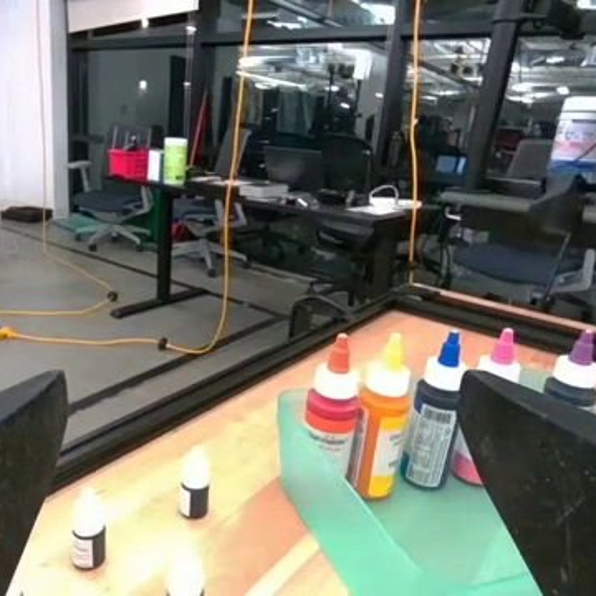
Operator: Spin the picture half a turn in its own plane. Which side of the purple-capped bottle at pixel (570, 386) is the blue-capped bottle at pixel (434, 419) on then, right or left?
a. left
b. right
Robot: b
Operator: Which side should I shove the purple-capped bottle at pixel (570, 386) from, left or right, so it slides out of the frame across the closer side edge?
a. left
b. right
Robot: a
